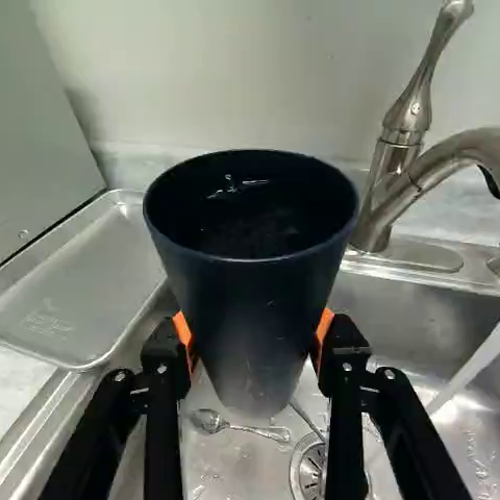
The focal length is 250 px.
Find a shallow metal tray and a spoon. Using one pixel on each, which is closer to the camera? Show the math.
Shallow metal tray: pixel (68, 299), depth: about 32.0 cm
Spoon: pixel (208, 421), depth: about 39.5 cm
Comparison: 32.0 < 39.5
Answer: shallow metal tray
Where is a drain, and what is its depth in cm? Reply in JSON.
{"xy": [308, 458], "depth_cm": 36.9}
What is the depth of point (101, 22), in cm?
34.8
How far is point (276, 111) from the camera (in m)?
0.38
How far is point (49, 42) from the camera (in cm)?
37.5
